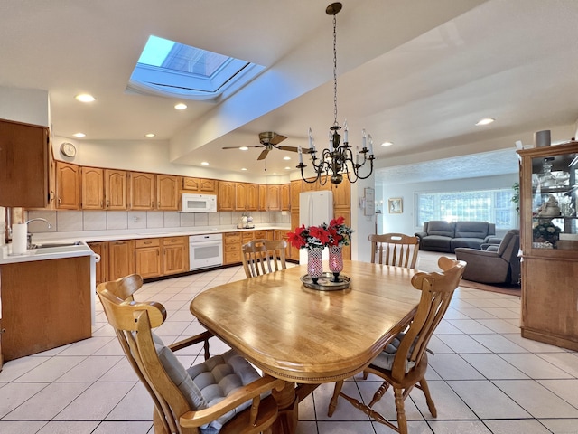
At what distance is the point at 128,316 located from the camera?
0.73 metres

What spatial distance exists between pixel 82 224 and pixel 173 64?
3212 mm

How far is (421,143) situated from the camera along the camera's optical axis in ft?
12.7

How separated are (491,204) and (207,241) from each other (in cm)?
859

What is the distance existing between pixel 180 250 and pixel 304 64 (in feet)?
13.2

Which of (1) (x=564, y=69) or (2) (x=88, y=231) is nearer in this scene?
(1) (x=564, y=69)

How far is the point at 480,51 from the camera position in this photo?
1.69 meters

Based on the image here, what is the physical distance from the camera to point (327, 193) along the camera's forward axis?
5191 mm

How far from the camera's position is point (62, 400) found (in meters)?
1.70

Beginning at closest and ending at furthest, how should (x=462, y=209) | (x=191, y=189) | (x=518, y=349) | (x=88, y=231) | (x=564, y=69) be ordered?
1. (x=564, y=69)
2. (x=518, y=349)
3. (x=88, y=231)
4. (x=191, y=189)
5. (x=462, y=209)

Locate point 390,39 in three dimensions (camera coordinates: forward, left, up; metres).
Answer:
(1.62, -0.65, 1.14)

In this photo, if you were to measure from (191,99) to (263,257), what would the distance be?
215cm

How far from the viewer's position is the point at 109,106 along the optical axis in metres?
2.92

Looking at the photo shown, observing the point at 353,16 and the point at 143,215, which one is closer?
the point at 353,16

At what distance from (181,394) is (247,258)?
1402 mm

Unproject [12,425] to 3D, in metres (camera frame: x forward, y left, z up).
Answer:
(1.50, 1.64, -1.23)

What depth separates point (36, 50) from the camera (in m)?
1.84

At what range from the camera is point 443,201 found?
8.89m

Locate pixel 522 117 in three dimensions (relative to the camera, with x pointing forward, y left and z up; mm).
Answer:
(2859, -2636, 1116)

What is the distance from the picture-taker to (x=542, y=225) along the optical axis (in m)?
2.42

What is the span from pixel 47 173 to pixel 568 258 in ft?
15.9

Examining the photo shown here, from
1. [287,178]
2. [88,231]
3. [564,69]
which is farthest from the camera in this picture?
[287,178]
